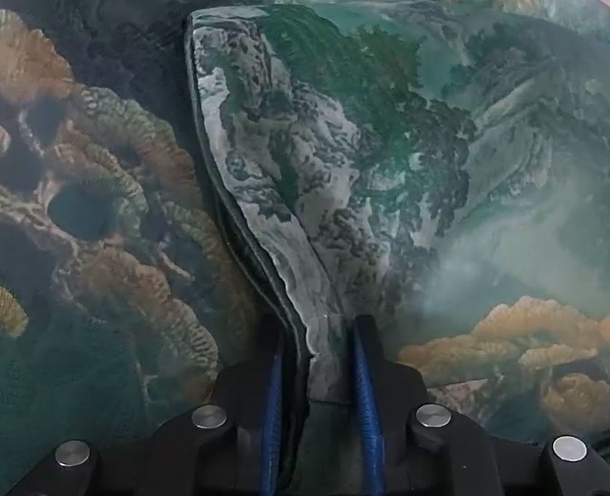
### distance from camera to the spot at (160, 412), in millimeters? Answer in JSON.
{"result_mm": 90}

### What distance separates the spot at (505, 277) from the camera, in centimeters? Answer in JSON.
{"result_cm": 12.2}

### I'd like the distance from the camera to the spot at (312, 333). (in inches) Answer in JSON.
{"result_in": 3.8}

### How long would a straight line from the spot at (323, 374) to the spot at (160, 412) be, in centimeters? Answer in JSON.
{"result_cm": 3.7}

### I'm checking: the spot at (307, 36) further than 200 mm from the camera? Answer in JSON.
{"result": false}

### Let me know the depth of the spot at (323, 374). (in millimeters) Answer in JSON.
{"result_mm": 97}

